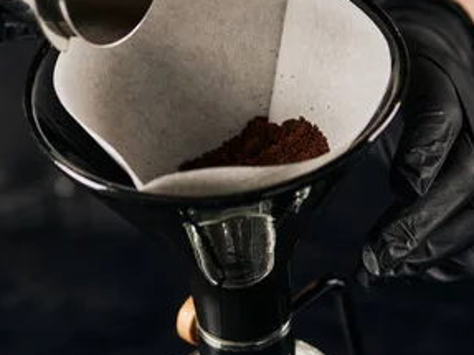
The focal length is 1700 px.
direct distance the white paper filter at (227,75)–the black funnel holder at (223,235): 3.4 inches
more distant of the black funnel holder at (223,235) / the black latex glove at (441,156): the black latex glove
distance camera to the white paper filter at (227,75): 22.7 inches
